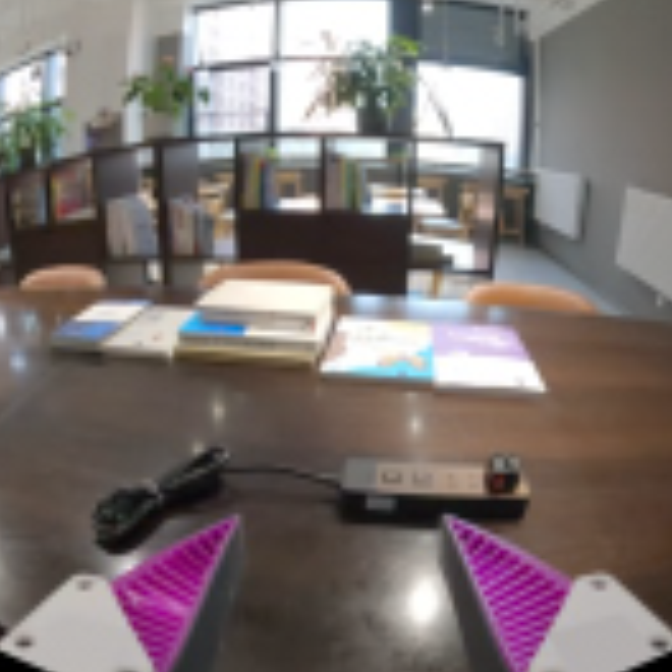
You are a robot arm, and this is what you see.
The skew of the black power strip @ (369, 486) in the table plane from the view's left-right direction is 5 deg.
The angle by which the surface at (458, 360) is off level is 3 deg.
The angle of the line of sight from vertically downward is 66 deg.
